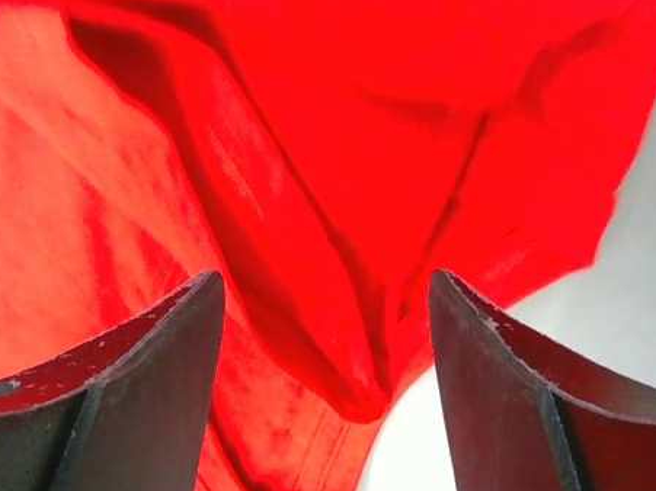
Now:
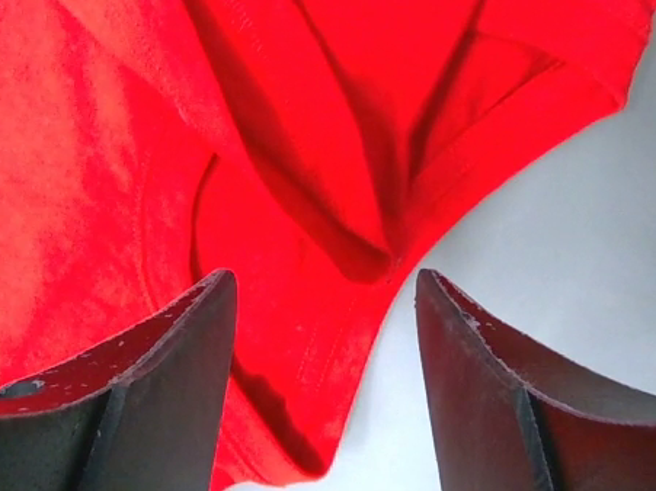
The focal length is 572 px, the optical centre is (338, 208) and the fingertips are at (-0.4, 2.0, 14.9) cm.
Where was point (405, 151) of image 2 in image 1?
[391, 299]
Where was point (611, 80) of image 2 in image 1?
[580, 243]
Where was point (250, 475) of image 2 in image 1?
out of view
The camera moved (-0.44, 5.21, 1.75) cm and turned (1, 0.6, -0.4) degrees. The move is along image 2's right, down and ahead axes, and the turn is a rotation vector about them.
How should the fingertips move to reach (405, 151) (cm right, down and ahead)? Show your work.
Match in image 1: (391, 299)
Lens distortion: small
With the camera's turn undone = (391, 299) rotated by (-1, -0.6, 0.4) degrees = (384, 310)
Disparity in y = 310 - 151 = 159 px
Pixels from centre = 310 - 208 = 102 px
Depth = (focal length * move down - pixels from centre * move ahead) / disparity = (572 * 5.21 - 102 * 1.75) / 159 = (2980.12 - 178.5) / 159 = 2801.62 / 159 = 17.6 cm
Right of the camera = (x - centre x) * depth / focal length = (405 - 338) * 17.6 / 572 = 2.1 cm
Down from the camera = (y - centre y) * depth / focal length = (151 - 208) * 17.6 / 572 = -1.8 cm
Offset = (right, down, depth) - fingertips = (2.1, -1.8, 17.6) - (-0.4, 2.0, 14.9) = (2.5, -3.8, 2.7) cm
Is that point where the fingertips would close? no
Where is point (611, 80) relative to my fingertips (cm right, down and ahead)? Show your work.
Match in image 1: (580, 243)
Lens distortion: small
With the camera's turn undone = (580, 243) rotated by (-1, -0.6, 0.4) degrees = (573, 255)
Disparity in y = 255 - 80 = 175 px
Pixels from centre = 255 - 208 = 47 px
Depth = (focal length * move down - pixels from centre * move ahead) / disparity = (572 * 5.21 - 47 * 1.75) / 175 = (2980.12 - 82.25) / 175 = 2897.87 / 175 = 16.6 cm
Right of the camera = (x - centre x) * depth / focal length = (611 - 338) * 16.6 / 572 = 7.9 cm
Down from the camera = (y - centre y) * depth / focal length = (80 - 208) * 16.6 / 572 = -3.7 cm
Offset = (right, down, depth) - fingertips = (7.9, -3.7, 16.6) - (-0.4, 2.0, 14.9) = (8.3, -5.7, 1.7) cm
Is that point where the fingertips would close? no
